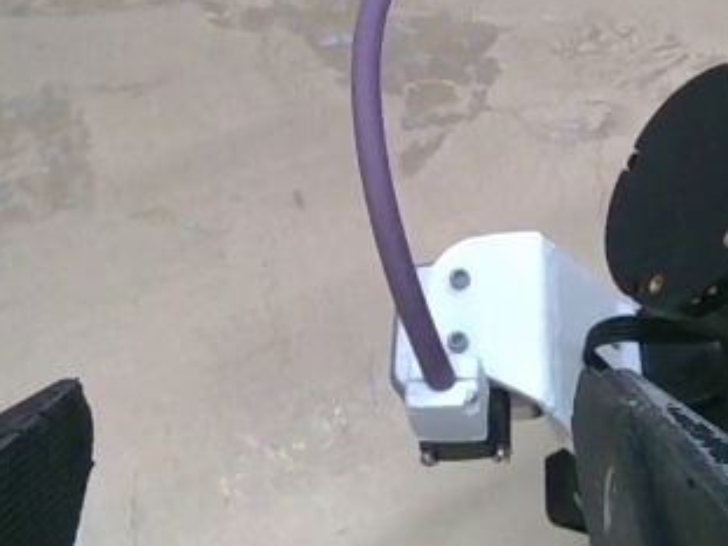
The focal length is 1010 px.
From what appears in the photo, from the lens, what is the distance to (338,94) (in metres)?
0.519

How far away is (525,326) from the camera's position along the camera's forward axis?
0.263 meters

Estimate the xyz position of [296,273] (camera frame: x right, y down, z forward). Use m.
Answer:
(-0.030, -0.001, 0.461)

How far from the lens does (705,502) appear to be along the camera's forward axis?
100mm

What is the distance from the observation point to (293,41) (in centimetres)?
53.8

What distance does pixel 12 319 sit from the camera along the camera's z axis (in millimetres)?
443

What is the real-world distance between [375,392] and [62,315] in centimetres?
14.1

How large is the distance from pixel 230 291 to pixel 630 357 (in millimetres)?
215

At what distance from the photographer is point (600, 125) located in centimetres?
51.5

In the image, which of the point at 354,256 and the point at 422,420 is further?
the point at 354,256

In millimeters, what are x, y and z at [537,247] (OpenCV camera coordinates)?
(48, -7, 274)

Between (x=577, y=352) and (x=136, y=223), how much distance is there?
255 millimetres

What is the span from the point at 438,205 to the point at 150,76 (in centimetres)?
16.5

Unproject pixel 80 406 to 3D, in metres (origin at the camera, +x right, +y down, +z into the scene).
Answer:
(-0.039, 0.018, 0.143)

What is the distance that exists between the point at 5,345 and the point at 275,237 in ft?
0.413

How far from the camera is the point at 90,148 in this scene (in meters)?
0.494

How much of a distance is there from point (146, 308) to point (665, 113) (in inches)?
11.08

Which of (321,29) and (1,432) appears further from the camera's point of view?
(321,29)

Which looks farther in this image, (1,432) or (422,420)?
(422,420)

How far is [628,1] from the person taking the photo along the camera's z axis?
22.27 inches

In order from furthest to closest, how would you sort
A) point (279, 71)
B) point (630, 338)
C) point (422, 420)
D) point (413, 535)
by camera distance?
point (279, 71), point (413, 535), point (630, 338), point (422, 420)

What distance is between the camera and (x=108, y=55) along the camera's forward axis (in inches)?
20.73

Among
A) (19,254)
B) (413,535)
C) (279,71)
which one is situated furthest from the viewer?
(279,71)
